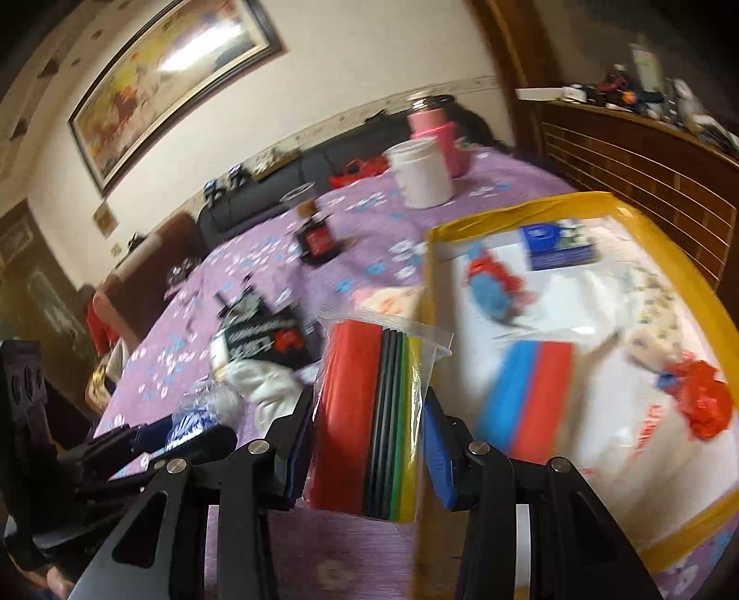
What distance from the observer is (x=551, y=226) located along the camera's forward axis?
0.751 feet

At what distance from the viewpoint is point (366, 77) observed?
1233 mm

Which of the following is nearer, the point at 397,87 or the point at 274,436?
the point at 274,436

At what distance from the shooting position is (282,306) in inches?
14.34

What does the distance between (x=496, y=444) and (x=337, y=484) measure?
79mm

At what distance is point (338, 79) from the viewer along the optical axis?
4.063ft

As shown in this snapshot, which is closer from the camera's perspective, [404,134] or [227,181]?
[404,134]

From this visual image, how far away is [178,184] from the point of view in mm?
1573

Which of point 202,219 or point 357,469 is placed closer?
point 357,469

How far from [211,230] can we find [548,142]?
197.0 cm

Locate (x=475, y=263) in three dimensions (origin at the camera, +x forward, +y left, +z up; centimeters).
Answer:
(23.5, -9.8, 4.9)

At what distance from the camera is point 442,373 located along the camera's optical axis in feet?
0.673

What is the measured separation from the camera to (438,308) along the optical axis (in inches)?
9.33

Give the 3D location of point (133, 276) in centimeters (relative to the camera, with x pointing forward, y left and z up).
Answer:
(116.9, 127.9, 23.2)

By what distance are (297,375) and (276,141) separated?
1.755 metres

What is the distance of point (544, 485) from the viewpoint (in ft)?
0.195

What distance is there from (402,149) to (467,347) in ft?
1.083

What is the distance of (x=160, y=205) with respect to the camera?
164.5 centimetres

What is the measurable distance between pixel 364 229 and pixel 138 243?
225.5 centimetres

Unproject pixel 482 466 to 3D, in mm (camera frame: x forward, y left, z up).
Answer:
(68, -34, -42)

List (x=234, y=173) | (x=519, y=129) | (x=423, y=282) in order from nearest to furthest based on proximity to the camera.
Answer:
1. (x=423, y=282)
2. (x=519, y=129)
3. (x=234, y=173)

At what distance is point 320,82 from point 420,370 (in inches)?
72.71

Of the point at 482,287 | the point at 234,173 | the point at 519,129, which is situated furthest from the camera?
the point at 234,173
